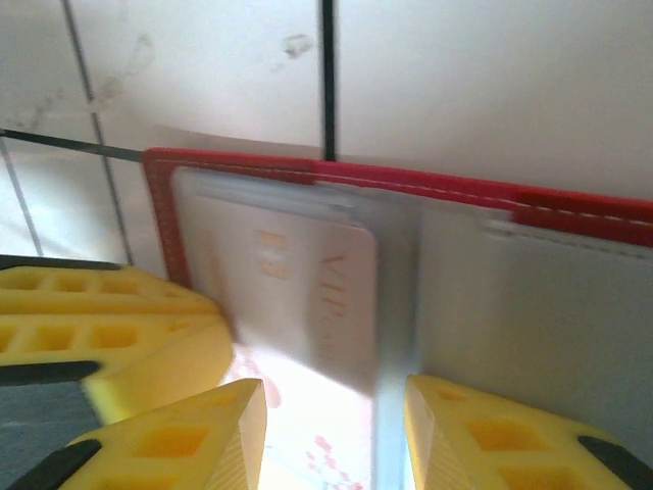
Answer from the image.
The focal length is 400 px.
the spot at (x=153, y=46) depth value (cm) = 11
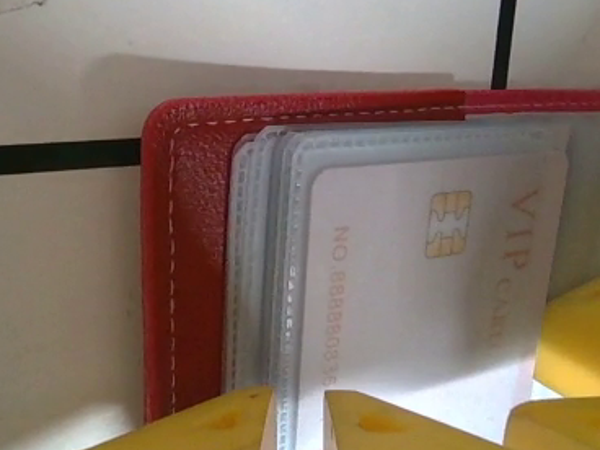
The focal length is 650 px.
the spot at (x=499, y=323) depth value (cm) = 12
